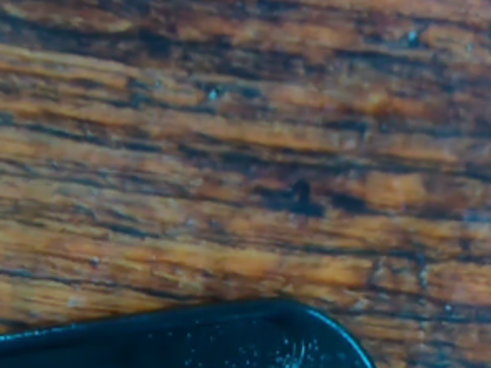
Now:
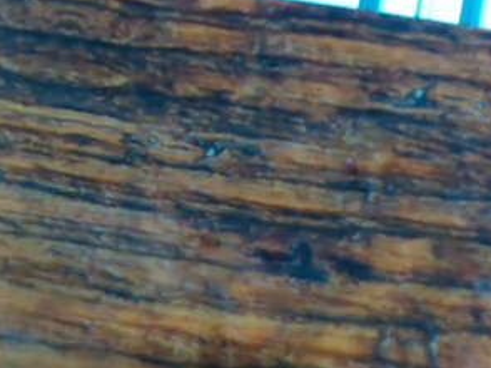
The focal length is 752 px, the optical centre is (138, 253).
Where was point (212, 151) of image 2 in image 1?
[214, 93]
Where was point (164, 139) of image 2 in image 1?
[168, 83]
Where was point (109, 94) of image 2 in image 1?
[113, 39]
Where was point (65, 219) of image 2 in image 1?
[73, 162]
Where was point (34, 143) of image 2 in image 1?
[40, 87]
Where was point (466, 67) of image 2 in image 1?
[457, 10]
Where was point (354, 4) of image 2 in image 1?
out of view
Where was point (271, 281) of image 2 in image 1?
[271, 217]
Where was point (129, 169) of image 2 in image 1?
[134, 112]
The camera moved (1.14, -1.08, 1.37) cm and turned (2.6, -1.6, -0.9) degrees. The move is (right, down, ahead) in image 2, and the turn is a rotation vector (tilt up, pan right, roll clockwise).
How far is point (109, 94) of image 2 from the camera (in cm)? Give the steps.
In image 1: (113, 39)
Lens distortion: small
Corrected for the turn = (113, 39) rotated by (-2.6, 1.6, 0.9) degrees = (137, 75)
Disparity in x = 137 - 109 = 28 px
Pixels from centre = 137 - 138 = -1 px
Depth = (focal length * move right - pixels from centre * move ahead) / disparity = (752 * 1.14 - (-1) * 1.37) / 28 = (857.28 - (-1.37)) / 28 = 858.65 / 28 = 30.7 cm
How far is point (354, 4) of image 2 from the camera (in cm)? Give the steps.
In image 1: out of view, so can't triangulate
Estimated depth ≈ 30.2 cm
